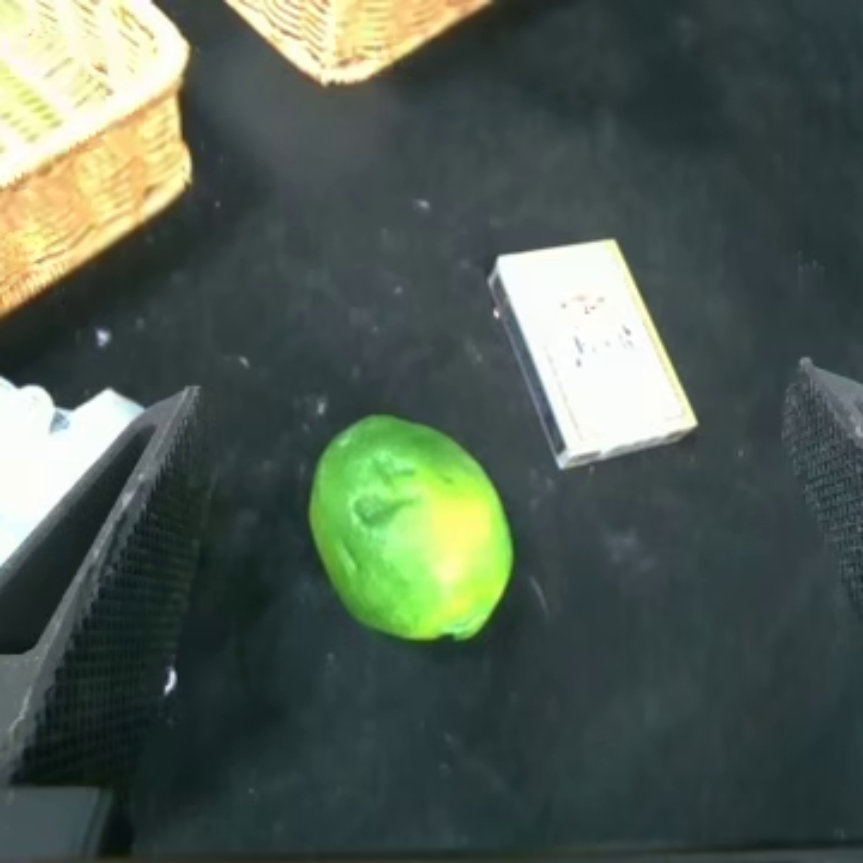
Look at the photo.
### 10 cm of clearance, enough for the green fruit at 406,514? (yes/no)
yes

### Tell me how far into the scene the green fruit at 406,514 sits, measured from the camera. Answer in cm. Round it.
Looking through the camera, the green fruit at 406,514 is about 25 cm away.

